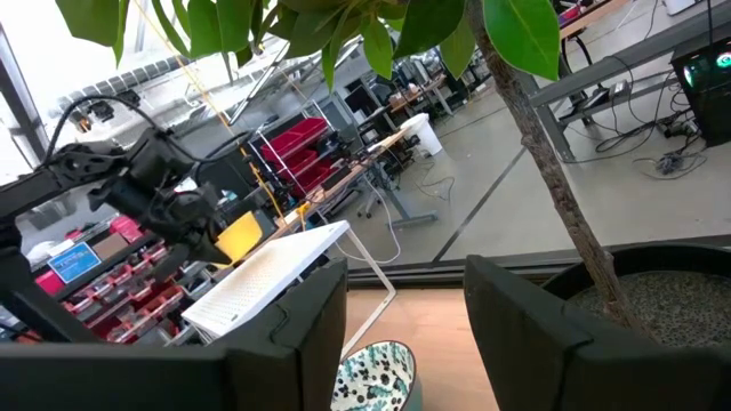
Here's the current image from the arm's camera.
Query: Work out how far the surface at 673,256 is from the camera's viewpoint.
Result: 20 cm
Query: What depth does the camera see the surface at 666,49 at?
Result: 182 cm
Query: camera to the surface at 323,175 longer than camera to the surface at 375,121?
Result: No
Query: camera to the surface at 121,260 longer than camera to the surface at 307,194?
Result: No
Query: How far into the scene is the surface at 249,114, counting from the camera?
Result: 433 cm
